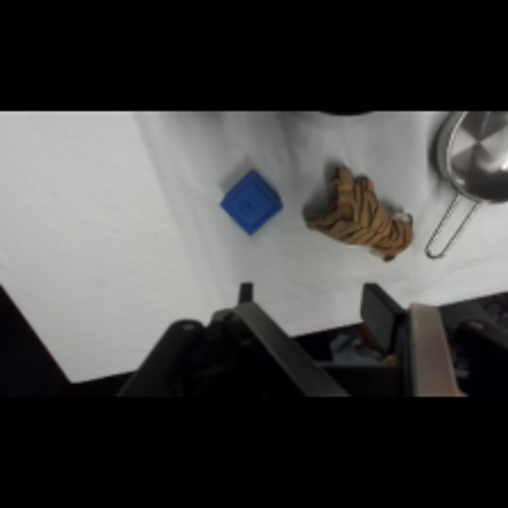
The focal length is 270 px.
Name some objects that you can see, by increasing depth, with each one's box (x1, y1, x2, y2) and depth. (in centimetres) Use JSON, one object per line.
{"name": "blue cube", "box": [220, 170, 283, 236], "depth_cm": 33.3}
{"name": "stainless steel pan", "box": [426, 111, 508, 259], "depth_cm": 34.6}

